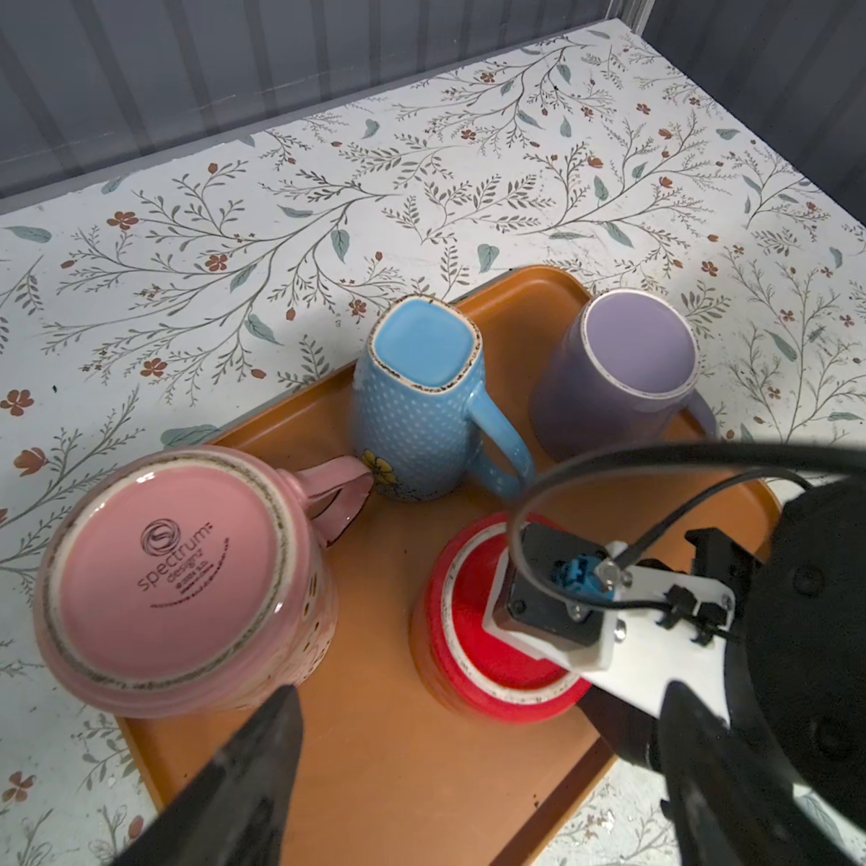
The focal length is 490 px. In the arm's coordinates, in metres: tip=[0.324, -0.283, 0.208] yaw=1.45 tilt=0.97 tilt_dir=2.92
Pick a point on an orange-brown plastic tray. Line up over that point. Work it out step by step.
Orange-brown plastic tray: pixel (418, 783)
Going straight down, the gripper lands at: (423, 715)
Offset right in the image ≈ -0.001 m
Offset up in the image ≈ -0.028 m
Image right, in the arm's axes = (cos(yaw), sin(yaw)) = (cos(1.45), sin(1.45)) = (0.121, 0.993)
Image up, in the arm's axes = (-sin(yaw), cos(yaw)) = (-0.993, 0.121)
Move = offset right × image right + offset up × image up = -0.001 × (0.121, 0.993) + (-0.028) × (-0.993, 0.121) = (0.028, -0.004) m
Goal = tip + move = (0.324, -0.283) + (0.028, -0.004) = (0.352, -0.287) m
Length of the move = √(0.028² + (-0.004)²) = 0.028 m
Lined up to begin with (within 0.02 m)? 0.028 ≥ 0.02, so no
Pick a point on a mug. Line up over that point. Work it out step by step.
Mug: pixel (423, 407)
Going straight down, the gripper lands at: (423, 715)
Offset right in the image ≈ -0.010 m
Offset up in the image ≈ 0.119 m
Image right, in the arm's axes = (cos(yaw), sin(yaw)) = (cos(1.45), sin(1.45)) = (0.121, 0.993)
Image up, in the arm's axes = (-sin(yaw), cos(yaw)) = (-0.993, 0.121)
Move = offset right × image right + offset up × image up = -0.010 × (0.121, 0.993) + 0.119 × (-0.993, 0.121) = (-0.119, 0.004) m
Goal = tip + move = (0.324, -0.283) + (-0.119, 0.004) = (0.205, -0.279) m
Length of the move = √((-0.119)² + 0.004²) = 0.119 m
Lined up to begin with (within 0.02 m)? 0.119 ≥ 0.02, so no
